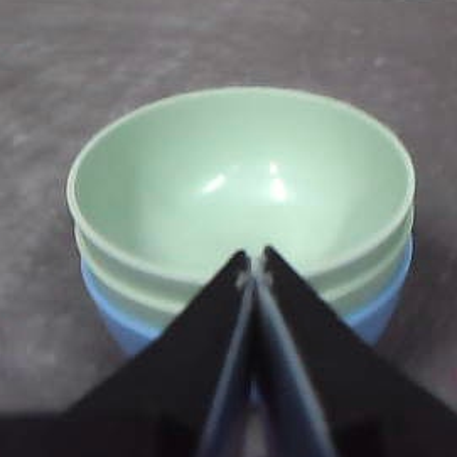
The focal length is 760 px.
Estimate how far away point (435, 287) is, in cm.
36.2
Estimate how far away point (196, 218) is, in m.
0.355
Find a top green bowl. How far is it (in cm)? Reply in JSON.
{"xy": [240, 177], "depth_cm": 36.2}
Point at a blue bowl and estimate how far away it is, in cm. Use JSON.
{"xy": [378, 302], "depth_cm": 27.6}
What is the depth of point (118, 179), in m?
0.329
